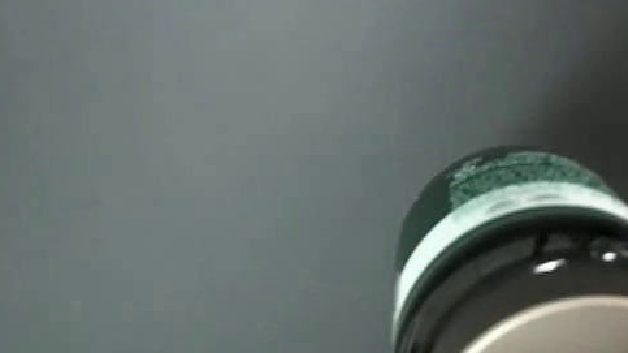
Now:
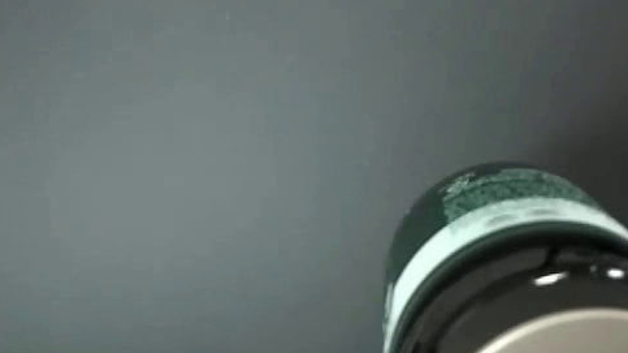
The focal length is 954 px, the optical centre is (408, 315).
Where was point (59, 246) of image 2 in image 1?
[157, 204]
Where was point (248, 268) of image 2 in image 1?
[350, 195]
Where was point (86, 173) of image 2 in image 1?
[171, 125]
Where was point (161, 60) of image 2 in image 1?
out of view
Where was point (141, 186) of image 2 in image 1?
[228, 129]
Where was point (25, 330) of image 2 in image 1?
[139, 293]
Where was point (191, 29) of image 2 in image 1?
out of view
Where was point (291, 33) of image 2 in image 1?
out of view
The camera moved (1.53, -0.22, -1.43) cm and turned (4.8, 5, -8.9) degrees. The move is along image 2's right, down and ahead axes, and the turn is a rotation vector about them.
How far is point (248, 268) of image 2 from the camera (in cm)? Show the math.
In image 1: (350, 195)
Lens distortion: small
Without the rotation = (350, 195) rotated by (-4.8, -5, 8.9) degrees = (280, 261)
Shift in x = 280 - 248 = 32 px
Pixels from centre = 280 - 408 = -128 px
Depth = (focal length · move right - pixels from centre · move ahead) / shift = (954 · 1.53 - (-128) · (-1.43)) / 32 = (1459.62 - 183.04) / 32 = 1276.58 / 32 = 39.9 cm
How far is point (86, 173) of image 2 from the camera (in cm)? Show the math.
In image 1: (171, 125)
Lens distortion: small
Without the rotation = (171, 125) rotated by (-4.8, -5, 8.9) degrees = (112, 162)
Shift in x = 112 - 86 = 26 px
Pixels from centre = 112 - 408 = -296 px
Depth = (focal length · move right - pixels from centre · move ahead) / shift = (954 · 1.53 - (-296) · (-1.43)) / 26 = (1459.62 - 423.28) / 26 = 1036.34 / 26 = 39.9 cm
